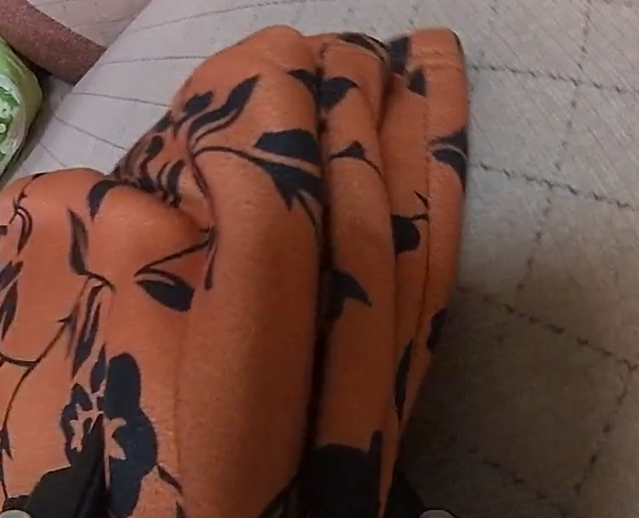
Q1. What's the distance to the point at (516,112) from the camera position?
A1. 13.1 cm

Q2. How far would I have to move to get from the point at (520,6) to the point at (564,430) in a straight line?
A2. 12.4 cm

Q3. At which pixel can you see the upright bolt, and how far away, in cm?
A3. I can't find the upright bolt in this picture.

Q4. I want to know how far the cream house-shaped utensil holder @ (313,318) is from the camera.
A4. I don't see any cream house-shaped utensil holder in this image.

Q5. garment visible? (Y/N)
A5. Y

